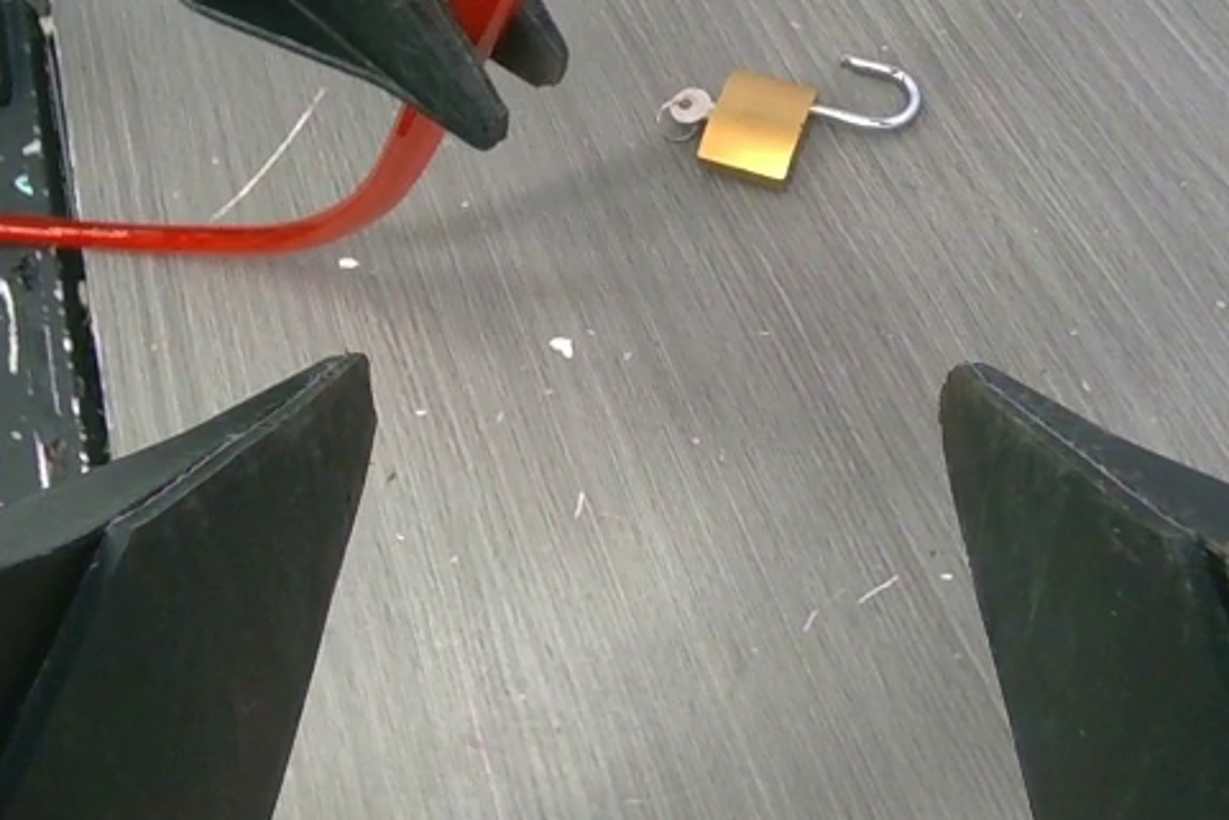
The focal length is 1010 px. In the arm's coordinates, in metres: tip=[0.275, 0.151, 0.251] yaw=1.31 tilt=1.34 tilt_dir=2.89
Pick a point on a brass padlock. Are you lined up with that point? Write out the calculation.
Brass padlock: at (760, 121)
Spot straight below the gripper: (709, 610)
Error right in the image ≈ 0.027 m
Error up in the image ≈ 0.194 m
Image right, in the arm's axes = (cos(yaw), sin(yaw)) = (cos(1.31), sin(1.31)) = (0.258, 0.966)
Image up, in the arm's axes = (-sin(yaw), cos(yaw)) = (-0.966, 0.258)
Move = error right × image right + error up × image up = 0.027 × (0.258, 0.966) + 0.194 × (-0.966, 0.258) = (-0.180, 0.076) m
New position = tip + move = (0.275, 0.151) + (-0.180, 0.076) = (0.095, 0.227) m
Length of the move = √((-0.180)² + 0.076²) = 0.195 m
Lined up (within 0.02 m)? 0.195 ≥ 0.02, so no
